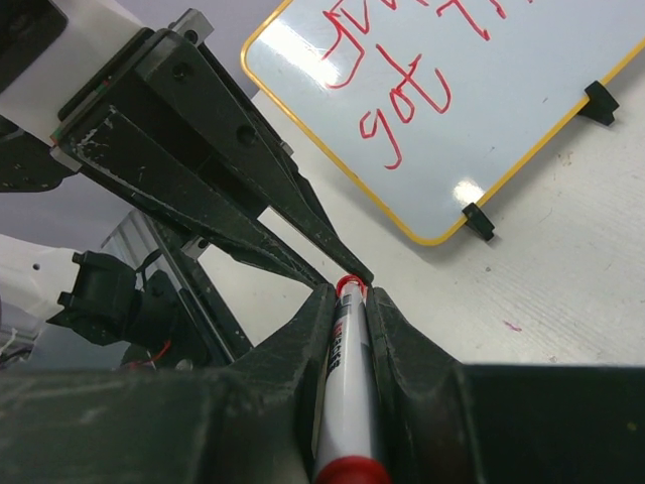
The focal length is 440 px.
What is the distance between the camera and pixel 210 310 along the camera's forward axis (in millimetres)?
570

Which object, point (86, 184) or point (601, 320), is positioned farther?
point (86, 184)

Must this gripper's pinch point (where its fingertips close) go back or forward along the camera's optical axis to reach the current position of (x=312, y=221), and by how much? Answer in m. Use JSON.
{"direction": "forward", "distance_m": 0.038}

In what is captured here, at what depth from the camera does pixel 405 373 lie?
73 mm

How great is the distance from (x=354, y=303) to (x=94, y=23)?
5.29 inches

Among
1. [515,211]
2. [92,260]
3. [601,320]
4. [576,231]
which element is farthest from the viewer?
[92,260]

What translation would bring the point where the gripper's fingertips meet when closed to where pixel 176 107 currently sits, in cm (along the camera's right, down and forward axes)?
(-6.4, -6.9, 2.0)

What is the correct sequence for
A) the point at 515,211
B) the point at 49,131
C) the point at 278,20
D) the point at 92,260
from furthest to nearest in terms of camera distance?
the point at 92,260
the point at 278,20
the point at 515,211
the point at 49,131

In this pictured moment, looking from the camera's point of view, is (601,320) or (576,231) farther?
(576,231)

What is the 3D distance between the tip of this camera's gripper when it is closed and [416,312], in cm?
27.1

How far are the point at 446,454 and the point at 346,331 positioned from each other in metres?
0.07

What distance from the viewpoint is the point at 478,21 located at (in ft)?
1.29

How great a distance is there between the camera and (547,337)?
0.33 m

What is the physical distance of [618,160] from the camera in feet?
1.17

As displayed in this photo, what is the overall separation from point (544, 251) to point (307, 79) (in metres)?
0.27

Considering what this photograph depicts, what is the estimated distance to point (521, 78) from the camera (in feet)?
1.25

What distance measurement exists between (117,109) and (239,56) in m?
0.65

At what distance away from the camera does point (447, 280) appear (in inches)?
15.74

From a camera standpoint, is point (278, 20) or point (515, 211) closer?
point (515, 211)

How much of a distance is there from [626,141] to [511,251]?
139mm

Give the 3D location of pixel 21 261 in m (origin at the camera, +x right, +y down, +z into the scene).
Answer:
(-0.291, 0.019, 0.447)

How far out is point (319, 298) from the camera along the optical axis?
128 millimetres

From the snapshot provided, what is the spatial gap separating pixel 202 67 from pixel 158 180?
4.6cm

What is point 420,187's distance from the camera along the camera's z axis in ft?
1.31

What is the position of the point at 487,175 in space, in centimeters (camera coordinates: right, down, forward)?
(15.0, -6.0, 38.5)

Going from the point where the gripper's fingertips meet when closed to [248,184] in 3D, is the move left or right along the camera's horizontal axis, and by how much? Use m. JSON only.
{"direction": "left", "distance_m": 0.040}

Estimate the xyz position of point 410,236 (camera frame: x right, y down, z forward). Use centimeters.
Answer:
(8.2, -0.5, 39.9)
